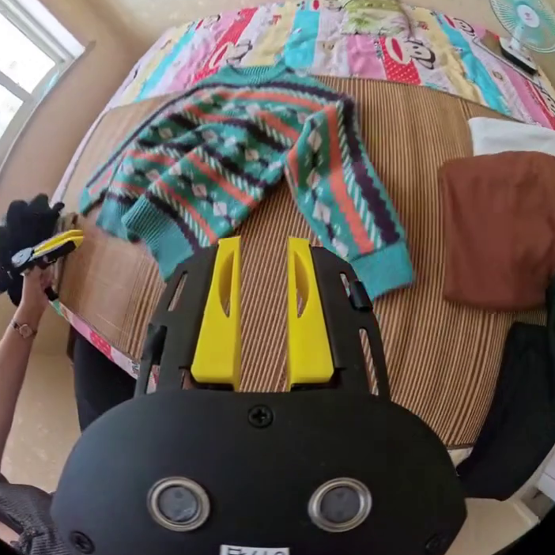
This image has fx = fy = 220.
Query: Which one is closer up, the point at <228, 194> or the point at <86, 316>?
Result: point at <228, 194>
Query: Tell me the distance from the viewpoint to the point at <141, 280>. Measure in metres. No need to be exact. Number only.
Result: 0.43
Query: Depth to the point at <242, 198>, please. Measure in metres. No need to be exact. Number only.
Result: 0.38
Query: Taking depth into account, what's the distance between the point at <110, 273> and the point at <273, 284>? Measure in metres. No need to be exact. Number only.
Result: 0.41
